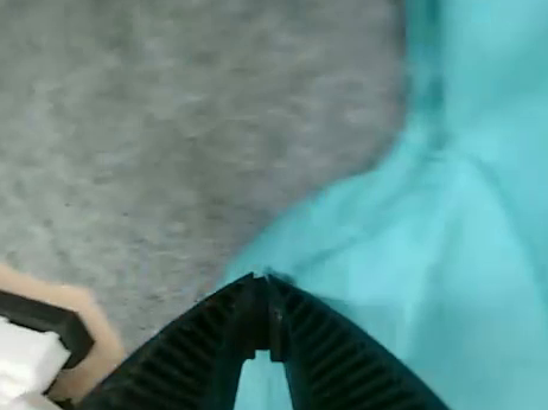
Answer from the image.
Input: Relative to point [237, 69], how far back does point [189, 263] sit? Roughly is fine. Spell it out.
Output: three centimetres
Input: Report the depth value at point [414, 321]. Roughly is fine. Spell it out.
Output: thirteen centimetres
Input: the depth at point [172, 42]? Roughly is fine. Spell it out.
Output: eleven centimetres
